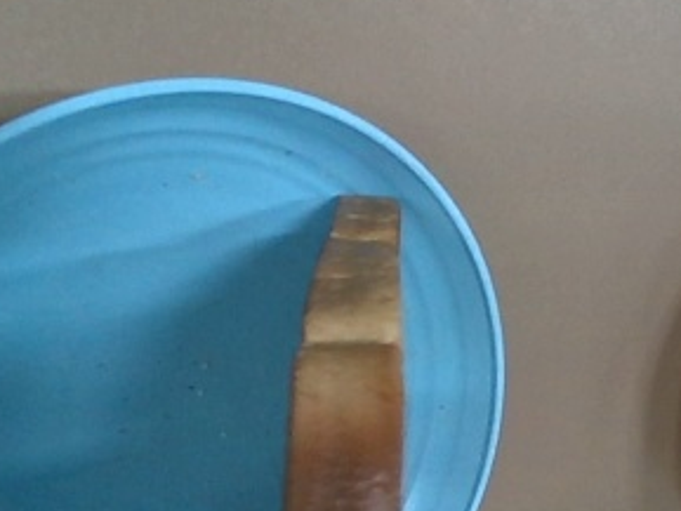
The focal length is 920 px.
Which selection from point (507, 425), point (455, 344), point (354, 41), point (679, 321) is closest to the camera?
point (354, 41)

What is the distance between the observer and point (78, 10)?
8.96 inches

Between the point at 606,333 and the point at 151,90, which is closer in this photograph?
the point at 151,90

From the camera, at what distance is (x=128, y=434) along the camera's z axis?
0.817ft

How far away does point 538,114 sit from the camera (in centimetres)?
30.9

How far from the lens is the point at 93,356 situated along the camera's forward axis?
0.240 metres

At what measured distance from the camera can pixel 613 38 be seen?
32.2 centimetres

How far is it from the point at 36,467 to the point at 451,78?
16.3 cm

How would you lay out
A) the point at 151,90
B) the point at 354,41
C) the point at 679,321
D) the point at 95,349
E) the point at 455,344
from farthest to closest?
1. the point at 679,321
2. the point at 455,344
3. the point at 354,41
4. the point at 95,349
5. the point at 151,90

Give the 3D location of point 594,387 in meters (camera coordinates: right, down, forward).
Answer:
(0.102, 0.053, 0.356)

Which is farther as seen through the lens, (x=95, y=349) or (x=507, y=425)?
(x=507, y=425)

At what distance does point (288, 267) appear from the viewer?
0.869 ft

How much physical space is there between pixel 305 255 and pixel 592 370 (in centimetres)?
14.7

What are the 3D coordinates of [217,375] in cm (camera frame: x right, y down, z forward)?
(-3.3, 3.4, 26.0)

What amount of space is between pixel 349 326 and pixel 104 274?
98mm

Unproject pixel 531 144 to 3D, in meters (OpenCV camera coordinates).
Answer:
(0.066, -0.038, 0.311)

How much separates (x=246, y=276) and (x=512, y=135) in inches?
4.20

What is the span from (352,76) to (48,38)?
0.084 m

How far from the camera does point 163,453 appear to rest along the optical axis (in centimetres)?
25.5

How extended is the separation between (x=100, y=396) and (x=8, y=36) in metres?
0.091

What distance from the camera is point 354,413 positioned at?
14.5 centimetres

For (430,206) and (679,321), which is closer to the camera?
(430,206)

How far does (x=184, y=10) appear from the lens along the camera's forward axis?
0.240 meters
